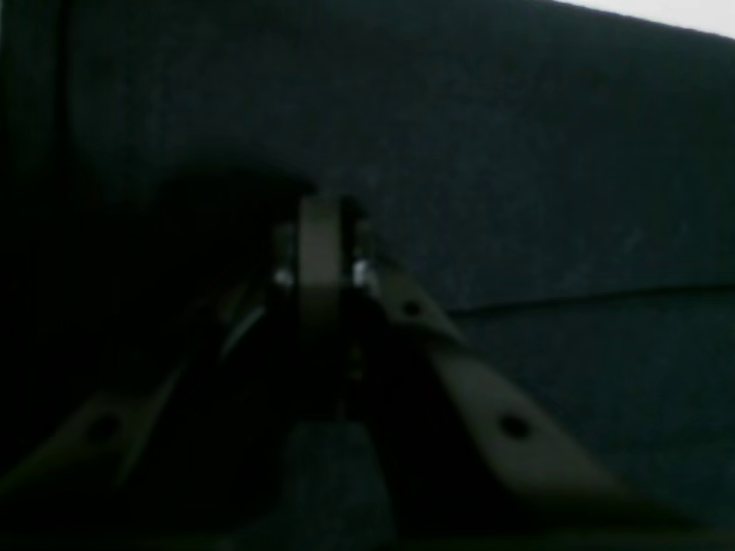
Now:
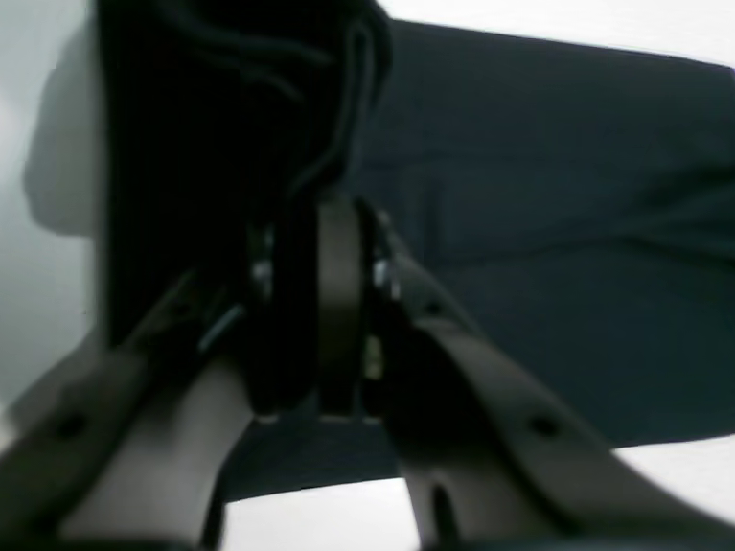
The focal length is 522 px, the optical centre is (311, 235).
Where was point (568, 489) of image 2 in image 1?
on the gripper
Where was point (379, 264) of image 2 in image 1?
on the gripper
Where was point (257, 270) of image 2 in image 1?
on the gripper
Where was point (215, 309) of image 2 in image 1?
on the gripper
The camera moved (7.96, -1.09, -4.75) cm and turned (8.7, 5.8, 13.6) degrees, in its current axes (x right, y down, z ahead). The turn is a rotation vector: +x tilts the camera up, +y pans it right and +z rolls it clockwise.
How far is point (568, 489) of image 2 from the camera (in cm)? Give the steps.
Match in image 1: it moves with the camera, so can't triangulate
Depth ~ 5.3 cm
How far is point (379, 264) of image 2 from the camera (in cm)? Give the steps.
Match in image 1: it moves with the camera, so can't triangulate
Depth ~ 9.5 cm
